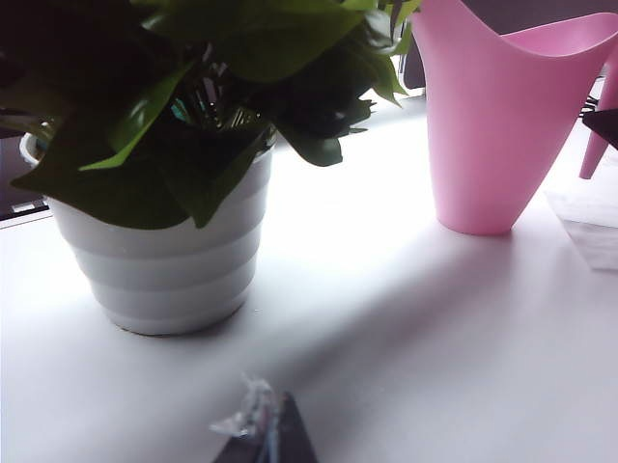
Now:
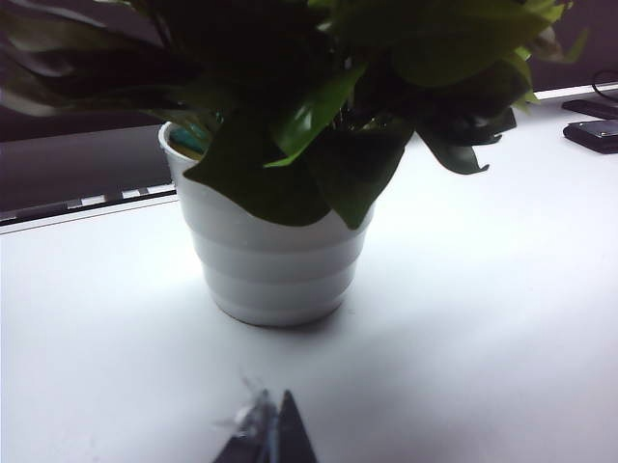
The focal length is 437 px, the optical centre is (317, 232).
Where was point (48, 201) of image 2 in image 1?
out of view
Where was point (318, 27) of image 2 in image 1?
[143, 25]
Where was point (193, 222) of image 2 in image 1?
[67, 234]
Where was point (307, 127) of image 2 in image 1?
[139, 126]
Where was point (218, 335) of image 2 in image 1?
[110, 351]
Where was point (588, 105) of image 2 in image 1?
hidden
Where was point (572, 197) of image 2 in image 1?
hidden
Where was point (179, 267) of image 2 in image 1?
[68, 284]
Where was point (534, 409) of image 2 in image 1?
[424, 383]
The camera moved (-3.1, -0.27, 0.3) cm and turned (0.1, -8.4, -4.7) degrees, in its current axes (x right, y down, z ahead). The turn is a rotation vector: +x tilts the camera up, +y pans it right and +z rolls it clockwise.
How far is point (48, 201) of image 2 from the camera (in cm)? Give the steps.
Same point in image 1: out of view, so can't triangulate
Estimated depth ≈ 52.6 cm
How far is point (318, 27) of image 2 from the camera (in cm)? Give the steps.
Same point in image 1: (143, 25)
Lens distortion: small
Corrected for the turn = (143, 25) rotated by (-0.1, 8.4, 4.7) degrees = (230, 24)
Parallax in x = 230 - 318 = -88 px
Pixels from centre = 230 - 317 = -87 px
Depth = (focal length * move right - pixels from centre * move ahead) / parallax = (437 * (-3.1) - (-87) * 0.3) / (-88) = (-1354.7 - (-26.1)) / (-88) = -1328.6 / (-88) = 15.1 cm
